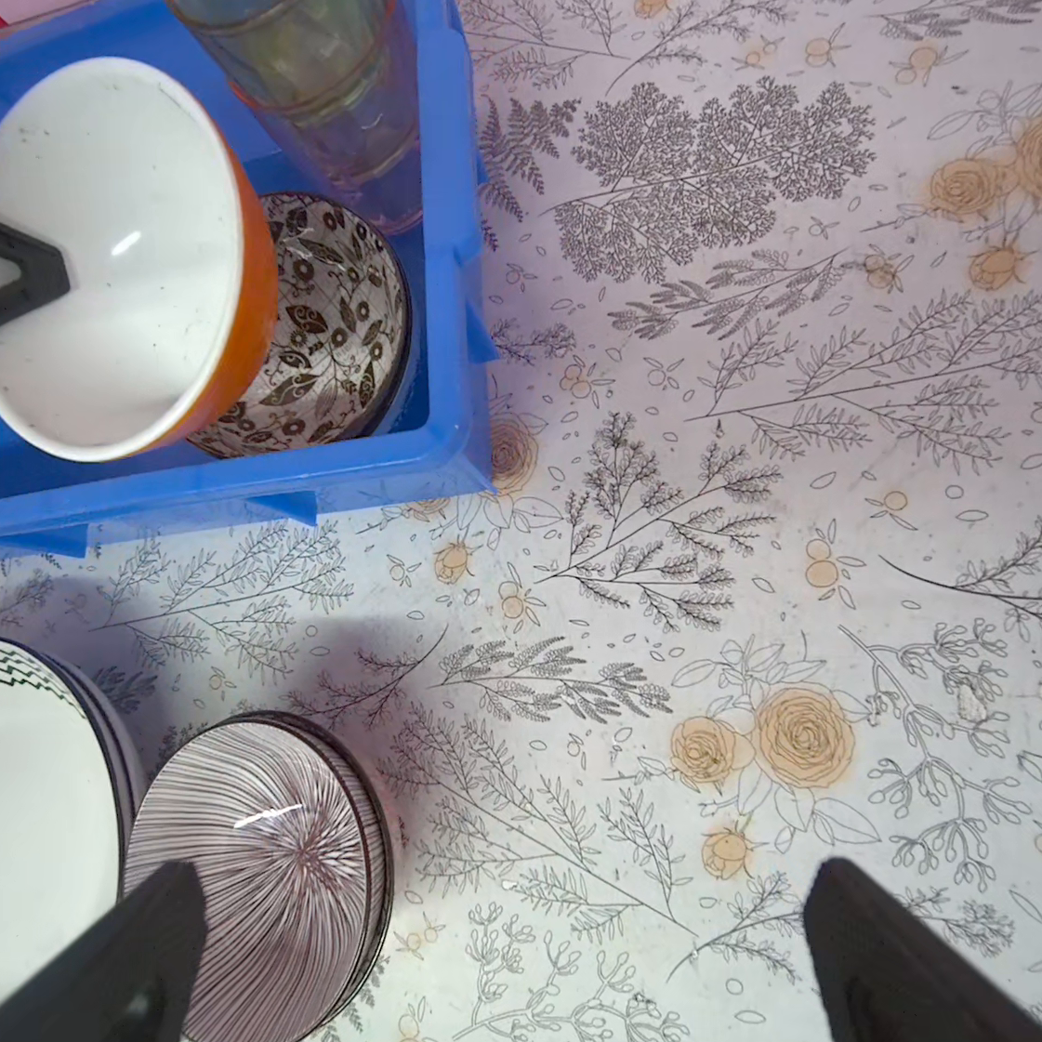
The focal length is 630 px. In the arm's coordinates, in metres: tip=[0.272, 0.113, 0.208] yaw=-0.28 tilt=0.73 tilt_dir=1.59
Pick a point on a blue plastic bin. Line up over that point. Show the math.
Blue plastic bin: pixel (11, 513)
Spot straight below the gripper: (612, 763)
Error right in the image ≈ -0.240 m
Error up in the image ≈ 0.100 m
Image right, in the arm's axes = (cos(yaw), sin(yaw)) = (cos(-0.28), sin(-0.28)) = (0.961, -0.276)
Image up, in the arm's axes = (-sin(yaw), cos(yaw)) = (0.276, 0.961)
Move = error right × image right + error up × image up = -0.240 × (0.961, -0.276) + 0.100 × (0.276, 0.961) = (-0.203, 0.162) m
Goal = tip + move = (0.272, 0.113) + (-0.203, 0.162) = (0.069, 0.275) m
Length of the move = √((-0.203)² + 0.162²) = 0.260 m
Lined up to begin with (within 0.02 m)? 0.260 ≥ 0.02, so no
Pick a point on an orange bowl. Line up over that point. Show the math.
Orange bowl: pixel (127, 262)
Spot straight below the gripper: (612, 763)
Error right in the image ≈ -0.167 m
Error up in the image ≈ 0.182 m
Image right, in the arm's axes = (cos(yaw), sin(yaw)) = (cos(-0.28), sin(-0.28)) = (0.961, -0.276)
Image up, in the arm's axes = (-sin(yaw), cos(yaw)) = (0.276, 0.961)
Move = error right × image right + error up × image up = -0.167 × (0.961, -0.276) + 0.182 × (0.276, 0.961) = (-0.110, 0.221) m
Goal = tip + move = (0.272, 0.113) + (-0.110, 0.221) = (0.162, 0.334) m
Length of the move = √((-0.110)² + 0.221²) = 0.247 m
Lined up to begin with (within 0.02 m)? 0.247 ≥ 0.02, so no
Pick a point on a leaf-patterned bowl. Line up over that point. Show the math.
Leaf-patterned bowl: pixel (336, 318)
Spot straight below the gripper: (612, 763)
Error right in the image ≈ -0.125 m
Error up in the image ≈ 0.201 m
Image right, in the arm's axes = (cos(yaw), sin(yaw)) = (cos(-0.28), sin(-0.28)) = (0.961, -0.276)
Image up, in the arm's axes = (-sin(yaw), cos(yaw)) = (0.276, 0.961)
Move = error right × image right + error up × image up = -0.125 × (0.961, -0.276) + 0.201 × (0.276, 0.961) = (-0.065, 0.228) m
Goal = tip + move = (0.272, 0.113) + (-0.065, 0.228) = (0.207, 0.341) m
Length of the move = √((-0.065)² + 0.228²) = 0.237 m
Lined up to begin with (within 0.02 m)? 0.237 ≥ 0.02, so no
